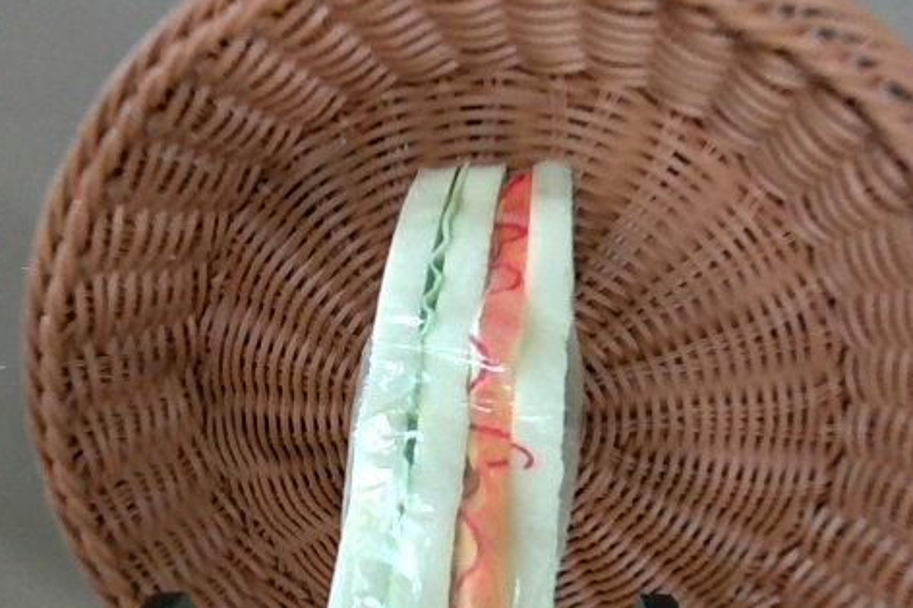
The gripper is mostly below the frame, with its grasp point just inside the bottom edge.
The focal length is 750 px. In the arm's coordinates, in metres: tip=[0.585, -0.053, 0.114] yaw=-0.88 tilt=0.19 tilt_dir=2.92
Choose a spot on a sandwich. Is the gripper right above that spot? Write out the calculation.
Sandwich: pixel (461, 490)
Going straight down, the gripper lands at: (419, 605)
Gap right in the image ~ 0.008 m
Gap up in the image ~ 0.023 m
Image right, in the arm's axes = (cos(yaw), sin(yaw)) = (cos(-0.88), sin(-0.88)) = (0.637, -0.771)
Image up, in the arm's axes = (-sin(yaw), cos(yaw)) = (0.771, 0.637)
Move = gap right * image right + gap up * image up = 0.008 * (0.637, -0.771) + 0.023 * (0.771, 0.637) = (0.023, 0.008) m
Target = tip + move = (0.585, -0.053) + (0.023, 0.008) = (0.608, -0.045) m
Length of the move = sqrt(0.023**2 + 0.008**2) = 0.024 m
Lined up (within 0.02 m)? 0.024 >= 0.02, so no
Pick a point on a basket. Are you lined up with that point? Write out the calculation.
Basket: pixel (780, 376)
Going straight down, the gripper lands at: (419, 605)
Gap right in the image ~ 0.096 m
Gap up in the image ~ 0.025 m
Image right, in the arm's axes = (cos(yaw), sin(yaw)) = (cos(-0.88), sin(-0.88)) = (0.637, -0.771)
Image up, in the arm's axes = (-sin(yaw), cos(yaw)) = (0.771, 0.637)
Move = gap right * image right + gap up * image up = 0.096 * (0.637, -0.771) + 0.025 * (0.771, 0.637) = (0.080, -0.058) m
Target = tip + move = (0.585, -0.053) + (0.080, -0.058) = (0.665, -0.111) m
Length of the move = sqrt(0.080**2 + (-0.058)**2) = 0.099 m
Lined up (within 0.02 m)? 0.099 >= 0.02, so no
